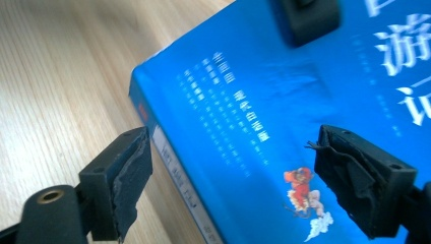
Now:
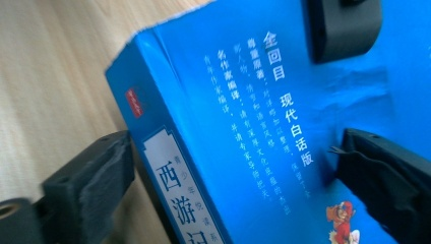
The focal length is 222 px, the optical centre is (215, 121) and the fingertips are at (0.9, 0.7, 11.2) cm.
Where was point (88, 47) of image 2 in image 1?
[123, 61]
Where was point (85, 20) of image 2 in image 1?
[119, 40]
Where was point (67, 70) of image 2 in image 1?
[109, 85]
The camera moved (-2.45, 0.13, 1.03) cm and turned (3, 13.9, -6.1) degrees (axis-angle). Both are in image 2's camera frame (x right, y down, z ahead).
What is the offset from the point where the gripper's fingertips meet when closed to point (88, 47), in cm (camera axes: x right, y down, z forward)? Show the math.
In image 1: (123, 61)
Lens distortion: small
Corrected for the turn = (123, 61) rotated by (-3, -13.9, 6.1) degrees = (61, 52)
Shift in x = 61 − 88 = -27 px
Pixels from centre = 61 − 215 = -154 px
Depth = (focal length × move right − pixels from centre × move ahead) / shift = (222 × (-2.45) − (-154) × 1.03) / (-27) = (-543.9 − (-158.62)) / (-27) = -385.28 / (-27) = 14.3 cm
Right of the camera = (x − centre x) × depth / focal length = (88 − 215) × 14.3 / 222 = -8.2 cm
Down from the camera = (y − centre y) × depth / focal length = (47 − 121) × 14.3 / 222 = -4.8 cm
From the fingertips = (right, down, depth) − fingertips = (-8.2, -4.8, 14.3) − (0.9, 0.7, 11.2) = (-9.1, -5.5, 3.1) cm
If I closed now, would that point be between the fingertips? no
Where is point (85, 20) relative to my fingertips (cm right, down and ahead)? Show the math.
In image 1: (119, 40)
Lens distortion: small
Corrected for the turn = (119, 40) rotated by (-3, -13.9, 6.1) degrees = (60, 28)
Shift in x = 60 − 85 = -25 px
Pixels from centre = 60 − 215 = -155 px
Depth = (focal length × move right − pixels from centre × move ahead) / shift = (222 × (-2.45) − (-155) × 1.03) / (-25) = (-543.9 − (-159.65)) / (-25) = -384.25 / (-25) = 15.4 cm
Right of the camera = (x − centre x) × depth / focal length = (85 − 215) × 15.4 / 222 = -9.0 cm
Down from the camera = (y − centre y) × depth / focal length = (20 − 121) × 15.4 / 222 = -7.0 cm
From the fingertips = (right, down, depth) − fingertips = (-9.0, -7.0, 15.4) − (0.9, 0.7, 11.2) = (-9.9, -7.7, 4.2) cm
If I closed now, would that point be between the fingertips? no
